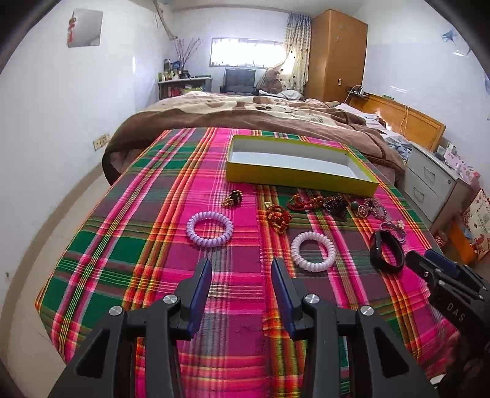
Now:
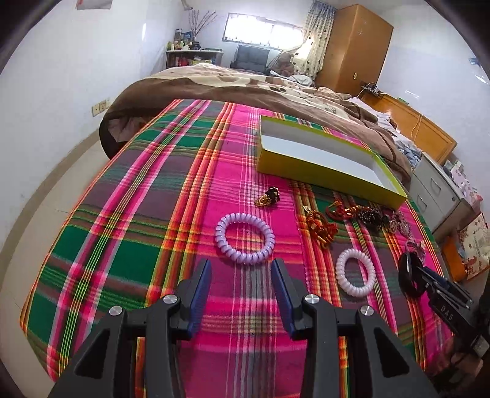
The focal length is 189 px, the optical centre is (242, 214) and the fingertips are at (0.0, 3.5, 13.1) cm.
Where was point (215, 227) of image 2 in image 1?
[186, 223]
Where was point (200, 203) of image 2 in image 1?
[178, 208]
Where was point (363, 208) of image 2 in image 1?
[327, 198]
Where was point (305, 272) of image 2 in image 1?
[260, 252]
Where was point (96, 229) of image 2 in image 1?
[101, 232]
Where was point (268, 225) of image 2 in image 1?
[229, 219]
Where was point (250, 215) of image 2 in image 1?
[214, 212]
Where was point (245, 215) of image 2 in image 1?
[210, 213]
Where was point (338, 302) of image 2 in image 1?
[293, 276]
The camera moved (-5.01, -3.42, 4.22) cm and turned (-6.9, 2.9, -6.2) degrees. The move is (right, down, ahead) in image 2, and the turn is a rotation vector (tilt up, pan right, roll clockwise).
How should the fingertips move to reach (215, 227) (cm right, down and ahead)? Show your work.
Match in image 1: (186, 223)
Lens distortion: small
With the camera's turn undone = (186, 223) rotated by (6.9, -2.9, 6.2) degrees = (176, 193)
Shift in x = 176 - 215 = -39 px
Pixels from centre = 176 - 242 = -66 px
Depth = (focal length * move right - pixels from centre * move ahead) / shift = (189 * (-5.01) - (-66) * 4.22) / (-39) = (-946.89 - (-278.52)) / (-39) = -668.37 / (-39) = 17.1 cm
Right of the camera = (x - centre x) * depth / focal length = (215 - 242) * 17.1 / 189 = -2.4 cm
Down from the camera = (y - centre y) * depth / focal length = (227 - 214) * 17.1 / 189 = 1.2 cm
From the fingertips = (right, down, depth) - fingertips = (-2.4, 1.2, 17.1) - (0.0, 3.5, 13.1) = (-2.4, -2.3, 4.0) cm
Between the fingers? no
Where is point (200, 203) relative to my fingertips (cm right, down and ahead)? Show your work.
Match in image 1: (178, 208)
Lens distortion: too large to triangulate
Depth: about 18.6 cm
Right of the camera: about -4.3 cm
Down from the camera: about -1.1 cm
From the fingertips = (right, down, depth) - fingertips = (-4.3, -1.1, 18.6) - (0.0, 3.5, 13.1) = (-4.3, -4.6, 5.5) cm
Between the fingers? no
